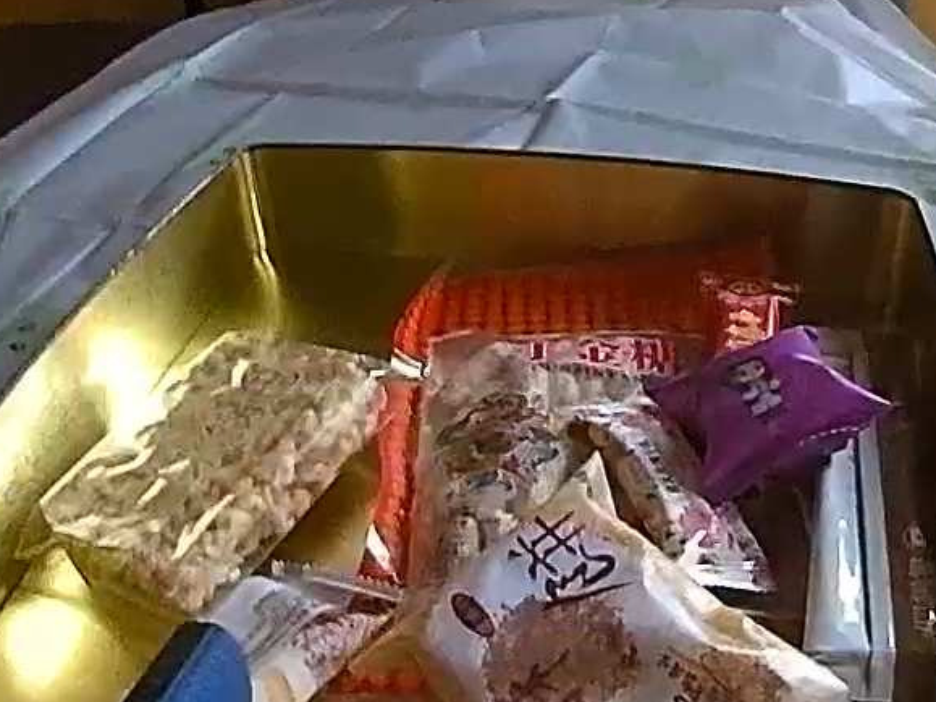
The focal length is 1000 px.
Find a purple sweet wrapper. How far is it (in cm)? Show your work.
Location: (770, 403)
Endpoints: (690, 445), (846, 373)
Apparent span = sqrt((846 - 690)**2 + (445 - 373)**2) = 172 px
Physical span ~ 4.8 cm
Depth = focal length * physical span / apparent span = 1000 * 4.8 / 172 = 27.9 cm
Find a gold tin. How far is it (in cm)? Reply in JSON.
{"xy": [209, 279], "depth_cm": 37.6}
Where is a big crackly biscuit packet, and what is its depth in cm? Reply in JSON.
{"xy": [621, 691], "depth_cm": 19.9}
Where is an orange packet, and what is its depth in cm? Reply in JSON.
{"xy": [600, 295], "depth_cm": 37.7}
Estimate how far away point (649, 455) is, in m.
0.276
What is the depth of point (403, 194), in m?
0.395
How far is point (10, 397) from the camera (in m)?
0.264
